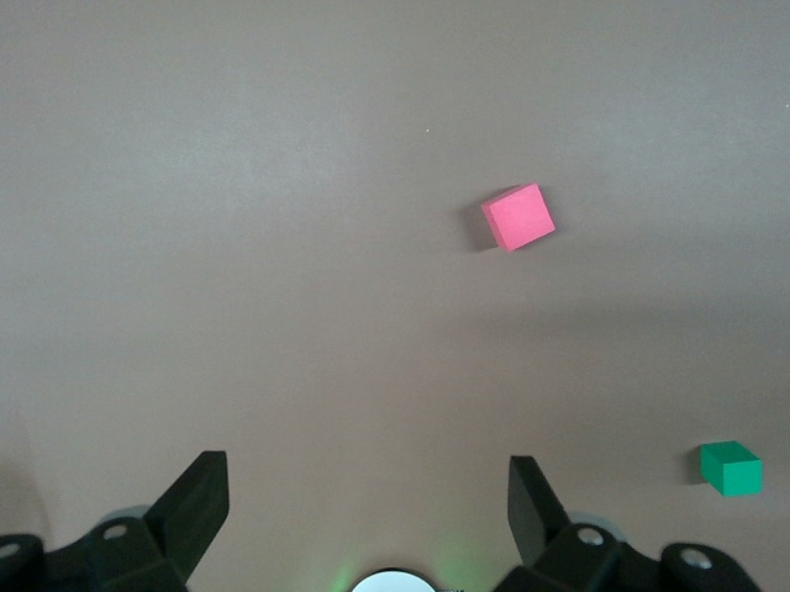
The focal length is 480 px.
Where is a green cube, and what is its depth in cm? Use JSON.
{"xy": [731, 468], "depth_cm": 62.5}
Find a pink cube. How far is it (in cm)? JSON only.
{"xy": [516, 215], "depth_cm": 54.8}
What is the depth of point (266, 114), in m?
0.587
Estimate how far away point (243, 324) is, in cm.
64.6
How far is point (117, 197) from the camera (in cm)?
61.3
